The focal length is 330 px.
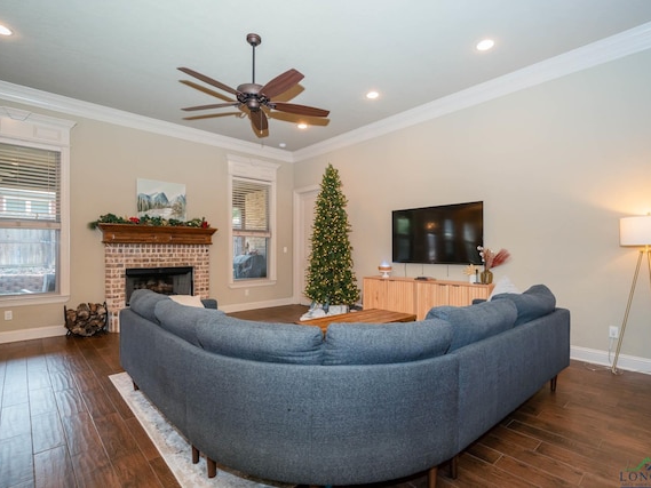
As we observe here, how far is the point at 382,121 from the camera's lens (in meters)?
5.33

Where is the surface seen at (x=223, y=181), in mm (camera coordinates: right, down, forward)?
(-1892, -1171, 6183)

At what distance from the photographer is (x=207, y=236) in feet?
18.8

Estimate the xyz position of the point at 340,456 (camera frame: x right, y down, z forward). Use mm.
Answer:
(65, 912, 1413)

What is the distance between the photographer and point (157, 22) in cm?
302

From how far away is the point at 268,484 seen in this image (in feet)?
5.52

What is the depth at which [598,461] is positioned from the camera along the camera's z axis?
1.82 meters

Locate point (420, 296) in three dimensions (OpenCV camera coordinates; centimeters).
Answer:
(131, 72, 451)

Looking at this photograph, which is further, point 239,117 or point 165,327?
point 239,117

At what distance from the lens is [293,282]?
715cm

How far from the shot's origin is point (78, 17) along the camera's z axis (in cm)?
297

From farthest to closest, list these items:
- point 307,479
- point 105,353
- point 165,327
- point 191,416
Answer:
point 105,353 → point 165,327 → point 191,416 → point 307,479

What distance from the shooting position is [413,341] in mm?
1514

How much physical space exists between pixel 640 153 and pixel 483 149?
1532 mm

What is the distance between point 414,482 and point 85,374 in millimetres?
3122

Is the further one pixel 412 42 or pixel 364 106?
pixel 364 106

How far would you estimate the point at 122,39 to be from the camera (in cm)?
327

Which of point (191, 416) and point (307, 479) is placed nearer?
point (307, 479)

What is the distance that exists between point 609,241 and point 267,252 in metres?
5.45

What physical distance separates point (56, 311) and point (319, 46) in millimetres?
4812

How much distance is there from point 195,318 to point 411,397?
117 cm

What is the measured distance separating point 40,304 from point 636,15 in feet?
24.0

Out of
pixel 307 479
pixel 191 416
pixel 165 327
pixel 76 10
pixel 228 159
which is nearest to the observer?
pixel 307 479
